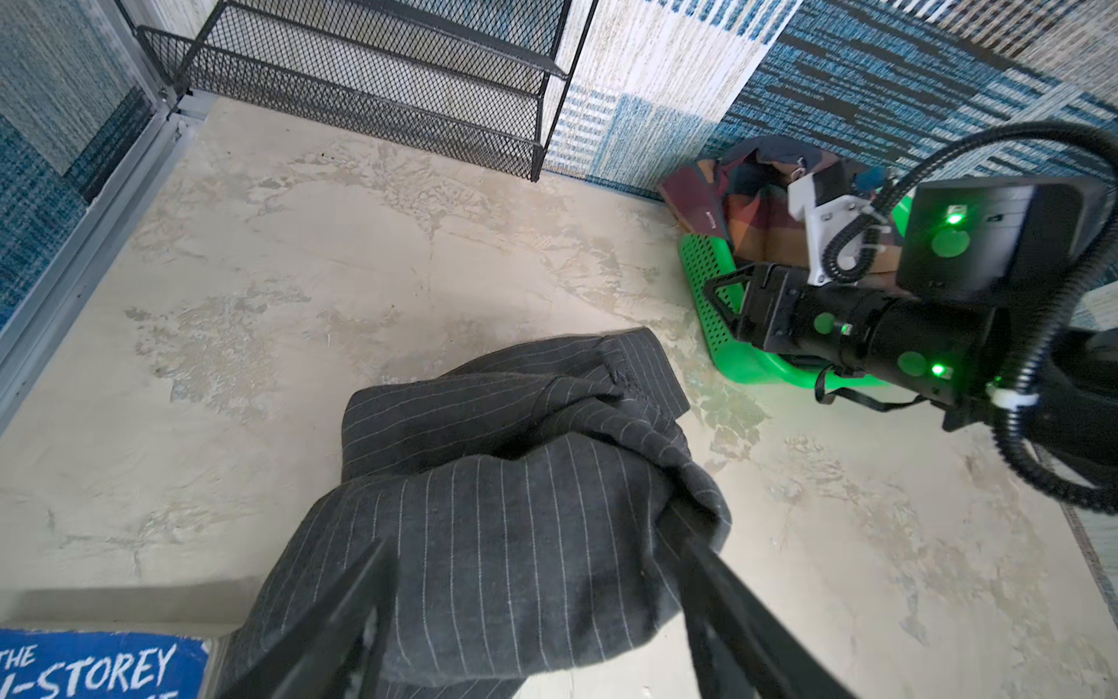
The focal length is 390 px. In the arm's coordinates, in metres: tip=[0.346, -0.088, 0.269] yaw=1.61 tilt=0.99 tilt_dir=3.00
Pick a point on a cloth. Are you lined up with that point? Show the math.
Cloth: at (530, 482)
Where the gripper would land, going straight down: (479, 566)
Offset right in the picture ≈ 0.022 m
Offset up in the picture ≈ 0.034 m
Picture right, in the arm's axes = (cos(yaw), sin(yaw)) = (cos(1.61), sin(1.61)) = (-0.039, 0.999)
Picture up, in the arm's axes = (-sin(yaw), cos(yaw)) = (-0.999, -0.039)
Move = offset right × picture right + offset up × picture up = 0.022 × (-0.039, 0.999) + 0.034 × (-0.999, -0.039) = (-0.035, 0.021) m
New position = tip + move = (0.346, -0.088) + (-0.035, 0.021) = (0.311, -0.067) m
Length of the move = √((-0.035)² + 0.021²) = 0.041 m
Lined up (within 0.02 m)? 0.041 ≥ 0.02, so no
